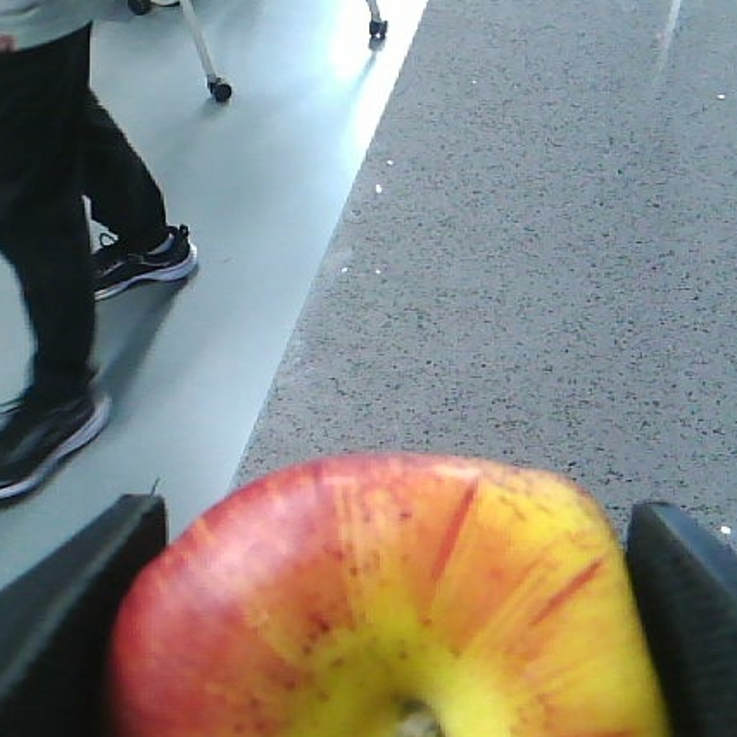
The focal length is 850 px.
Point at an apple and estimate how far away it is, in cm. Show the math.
Location: (371, 620)
Opposite edges: (116, 621), (637, 621)
Span in pixels = 637 - 116 = 521 px
True span: about 5.8 cm
Depth = focal length * true span / span in pixels = 850 * 5.8 / 521 = 9.5 cm
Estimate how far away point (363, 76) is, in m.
2.285
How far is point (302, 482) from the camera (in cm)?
10.0
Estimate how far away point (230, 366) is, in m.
1.633
